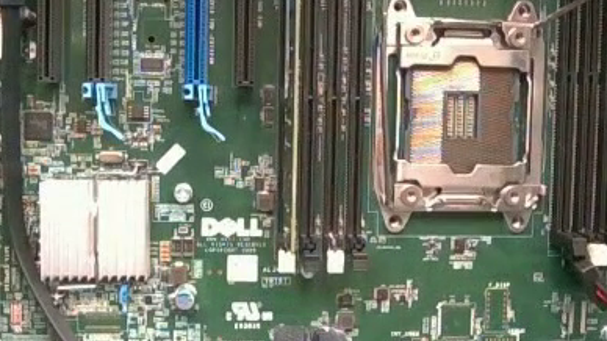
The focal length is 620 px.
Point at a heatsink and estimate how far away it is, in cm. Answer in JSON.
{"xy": [93, 219], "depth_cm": 25.6}
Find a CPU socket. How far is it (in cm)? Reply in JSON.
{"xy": [457, 83], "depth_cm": 26.9}
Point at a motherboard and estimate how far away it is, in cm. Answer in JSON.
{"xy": [308, 118], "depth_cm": 26.5}
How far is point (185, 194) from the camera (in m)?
0.26
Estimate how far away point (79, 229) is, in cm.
25.4
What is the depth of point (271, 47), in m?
0.27
